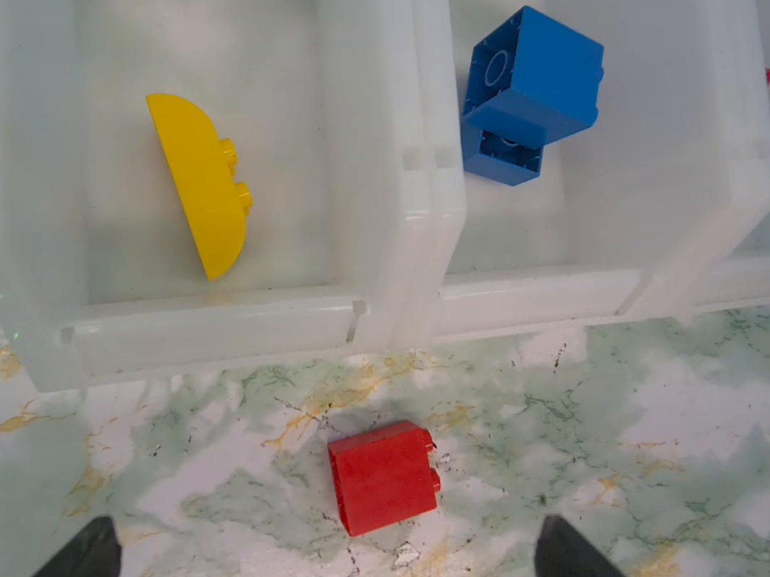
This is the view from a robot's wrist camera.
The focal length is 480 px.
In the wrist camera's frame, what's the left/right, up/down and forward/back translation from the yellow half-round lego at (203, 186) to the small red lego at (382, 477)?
right 66 millimeters; down 107 millimeters; forward 26 millimeters
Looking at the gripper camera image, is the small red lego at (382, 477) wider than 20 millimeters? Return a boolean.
true
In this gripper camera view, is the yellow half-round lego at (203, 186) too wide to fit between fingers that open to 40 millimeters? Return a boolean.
false
